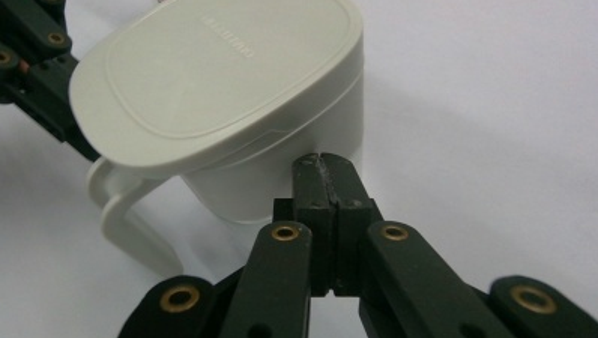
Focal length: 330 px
Checking: how far is the point at (164, 62) from my camera right now? 9.2cm
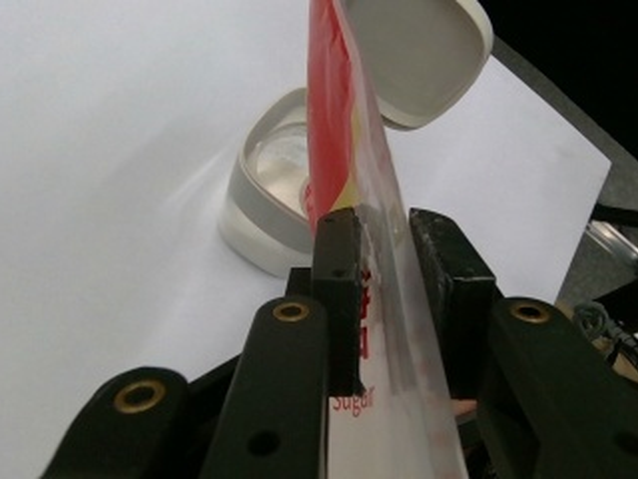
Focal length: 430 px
Checking: how far is the point at (505, 138) from my camera right now? 40.6cm
